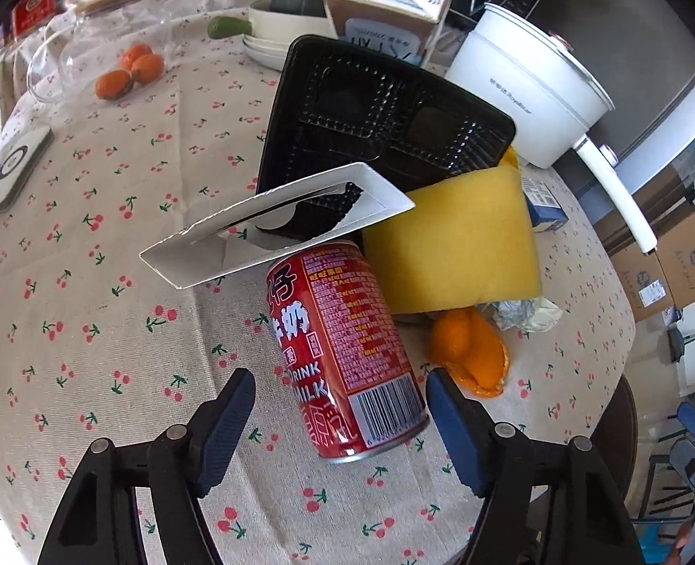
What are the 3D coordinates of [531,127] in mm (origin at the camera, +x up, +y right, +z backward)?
(198, 232, -275)

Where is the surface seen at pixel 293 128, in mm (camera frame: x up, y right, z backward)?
(71, -24, -119)

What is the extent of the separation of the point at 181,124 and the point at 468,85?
1.112ft

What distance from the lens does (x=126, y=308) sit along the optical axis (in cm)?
12.2

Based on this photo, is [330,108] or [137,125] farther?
[137,125]

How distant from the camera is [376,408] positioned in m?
0.095

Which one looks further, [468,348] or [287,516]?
[468,348]

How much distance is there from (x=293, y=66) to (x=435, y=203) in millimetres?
90

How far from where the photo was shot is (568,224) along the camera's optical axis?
1.009 feet

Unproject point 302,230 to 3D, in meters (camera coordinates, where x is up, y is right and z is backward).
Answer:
(0.029, -0.025, -0.158)

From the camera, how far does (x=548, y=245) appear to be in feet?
0.839

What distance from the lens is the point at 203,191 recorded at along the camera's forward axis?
0.165 meters

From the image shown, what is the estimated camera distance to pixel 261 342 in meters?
0.139

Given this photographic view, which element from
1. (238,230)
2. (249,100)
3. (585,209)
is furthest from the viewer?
(585,209)

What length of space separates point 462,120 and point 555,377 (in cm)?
19.5

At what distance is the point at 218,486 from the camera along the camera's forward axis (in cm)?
10.1

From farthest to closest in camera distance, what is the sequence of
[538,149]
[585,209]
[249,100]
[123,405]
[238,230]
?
[585,209] > [538,149] > [249,100] > [238,230] > [123,405]

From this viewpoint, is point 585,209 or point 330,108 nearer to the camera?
point 330,108

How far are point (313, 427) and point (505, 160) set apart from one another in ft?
0.705

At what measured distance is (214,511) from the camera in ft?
0.309

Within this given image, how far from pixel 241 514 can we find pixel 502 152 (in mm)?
217

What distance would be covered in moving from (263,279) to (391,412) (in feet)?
0.319

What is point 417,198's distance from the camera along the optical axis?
134 mm
